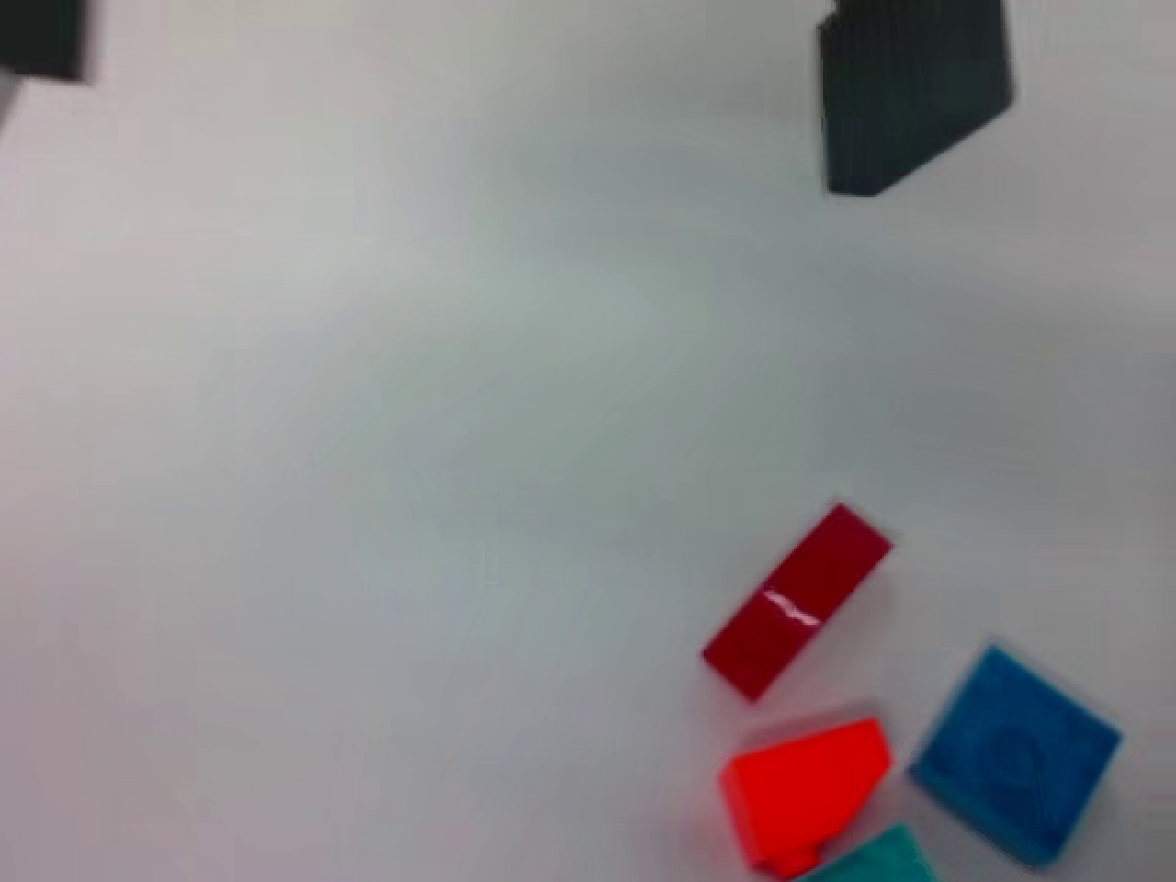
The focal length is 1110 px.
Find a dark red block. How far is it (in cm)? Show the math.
Pixel: (798, 599)
Edge pixels: (726, 679), (865, 523)
Size in the image = √((865 − 726)² + (679 − 523)²) = 209 px
Real size ≈ 4.7 cm
Depth = focal length × real size ÷ size in the image = 1110 × 4.7 ÷ 209 = 25.0 cm
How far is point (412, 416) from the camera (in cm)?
26.8
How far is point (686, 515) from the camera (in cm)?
25.9
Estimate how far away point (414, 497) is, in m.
0.258
